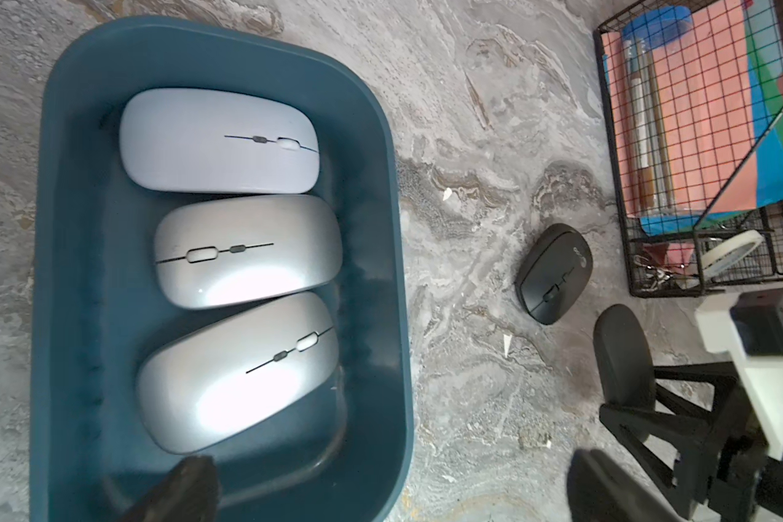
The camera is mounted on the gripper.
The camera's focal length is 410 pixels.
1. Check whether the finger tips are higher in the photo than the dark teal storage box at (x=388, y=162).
no
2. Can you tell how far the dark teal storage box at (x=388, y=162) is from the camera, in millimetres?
245 mm
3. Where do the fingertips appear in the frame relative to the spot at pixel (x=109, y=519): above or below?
above
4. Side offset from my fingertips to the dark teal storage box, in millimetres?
left: 2 mm
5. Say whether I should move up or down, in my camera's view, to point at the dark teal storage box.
up
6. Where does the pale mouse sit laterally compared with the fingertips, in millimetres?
left: 99 mm
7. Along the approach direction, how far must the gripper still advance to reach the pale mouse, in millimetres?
171 mm
